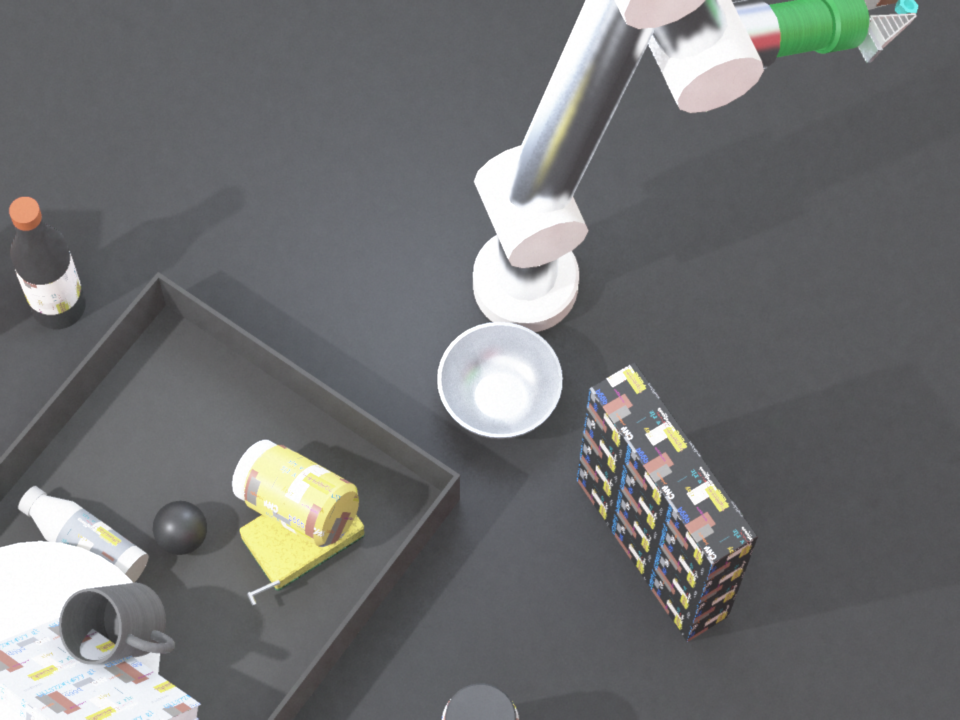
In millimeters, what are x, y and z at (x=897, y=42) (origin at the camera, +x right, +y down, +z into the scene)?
(486, -370, 2771)

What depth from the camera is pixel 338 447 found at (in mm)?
2560

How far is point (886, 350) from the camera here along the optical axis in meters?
2.62

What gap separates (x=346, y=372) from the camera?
8.524 feet

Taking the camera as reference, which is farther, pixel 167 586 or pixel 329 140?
pixel 329 140

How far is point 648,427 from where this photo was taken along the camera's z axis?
2299 millimetres

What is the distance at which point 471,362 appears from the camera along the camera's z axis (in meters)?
2.59

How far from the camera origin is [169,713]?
7.514 ft

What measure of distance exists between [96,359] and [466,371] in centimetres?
39.8

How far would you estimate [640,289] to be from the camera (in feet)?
8.67

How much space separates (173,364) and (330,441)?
0.20 m

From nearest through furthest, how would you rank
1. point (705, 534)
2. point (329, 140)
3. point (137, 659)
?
point (705, 534)
point (137, 659)
point (329, 140)

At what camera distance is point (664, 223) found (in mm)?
2674

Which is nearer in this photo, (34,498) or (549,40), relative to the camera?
(34,498)

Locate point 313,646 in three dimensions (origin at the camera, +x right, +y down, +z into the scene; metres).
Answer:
(-0.173, 0.298, 2.472)

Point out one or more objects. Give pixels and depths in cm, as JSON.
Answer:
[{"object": "bottle", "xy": [82, 531], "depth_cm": 246.8}, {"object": "mug", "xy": [116, 621], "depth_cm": 241.3}]

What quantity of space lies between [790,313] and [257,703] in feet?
2.38

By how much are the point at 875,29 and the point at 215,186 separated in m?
0.79
